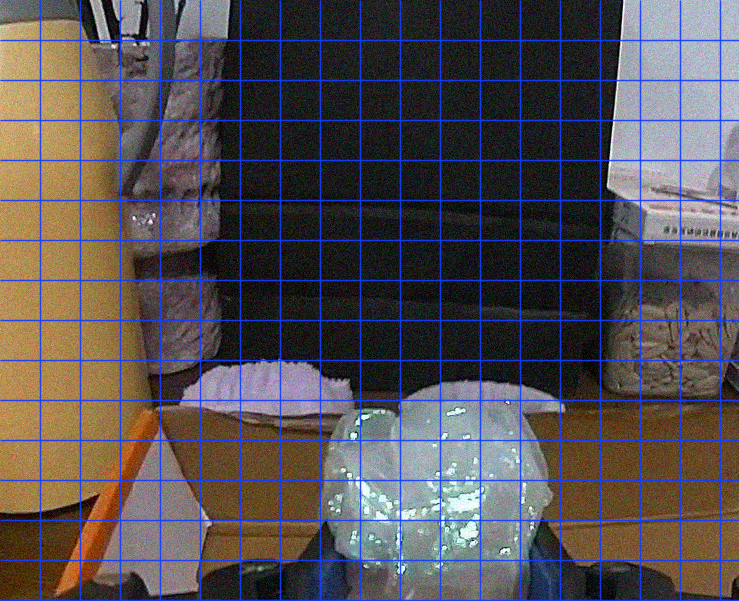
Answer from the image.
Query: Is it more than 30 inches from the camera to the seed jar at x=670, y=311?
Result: no
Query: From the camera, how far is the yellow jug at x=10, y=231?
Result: 11.2 inches
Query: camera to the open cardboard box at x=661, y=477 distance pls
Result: 12.3 inches
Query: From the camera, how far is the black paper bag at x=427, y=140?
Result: 16.6 inches
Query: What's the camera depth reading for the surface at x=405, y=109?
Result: 16.5 inches
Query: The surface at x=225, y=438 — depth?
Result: 11.7 inches
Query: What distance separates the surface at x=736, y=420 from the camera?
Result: 11.9 inches
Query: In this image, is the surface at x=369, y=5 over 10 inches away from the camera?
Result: yes
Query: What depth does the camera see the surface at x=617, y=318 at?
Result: 17.7 inches
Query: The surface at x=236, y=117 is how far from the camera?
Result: 16.8 inches
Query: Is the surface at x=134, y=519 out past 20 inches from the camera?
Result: no
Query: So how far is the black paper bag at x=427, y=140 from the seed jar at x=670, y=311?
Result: 8.0 inches
